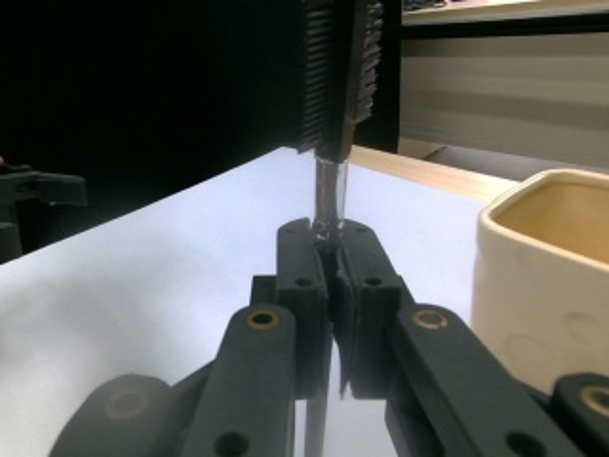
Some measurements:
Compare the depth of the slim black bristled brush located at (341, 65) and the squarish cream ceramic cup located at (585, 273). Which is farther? squarish cream ceramic cup
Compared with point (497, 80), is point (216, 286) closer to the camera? yes
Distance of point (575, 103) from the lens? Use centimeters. 128.1
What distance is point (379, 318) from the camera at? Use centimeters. 7.7
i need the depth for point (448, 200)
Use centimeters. 44.0
